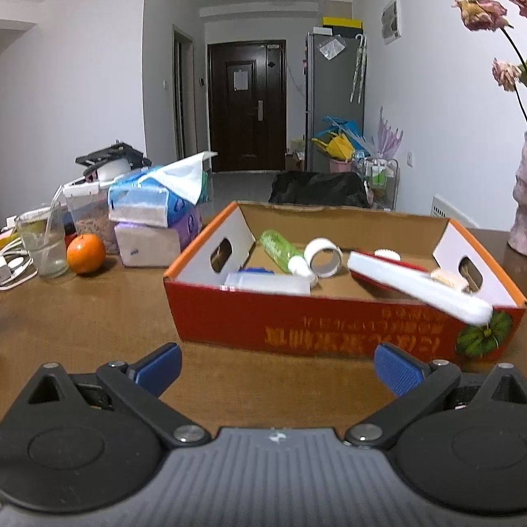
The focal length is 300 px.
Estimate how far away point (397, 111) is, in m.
1.774
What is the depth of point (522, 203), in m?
0.431
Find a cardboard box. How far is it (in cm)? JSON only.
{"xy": [346, 317], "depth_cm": 23.1}
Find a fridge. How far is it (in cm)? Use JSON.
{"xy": [328, 79], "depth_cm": 243.9}
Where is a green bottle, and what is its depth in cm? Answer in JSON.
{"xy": [281, 251], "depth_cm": 39.2}
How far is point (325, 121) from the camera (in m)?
2.610
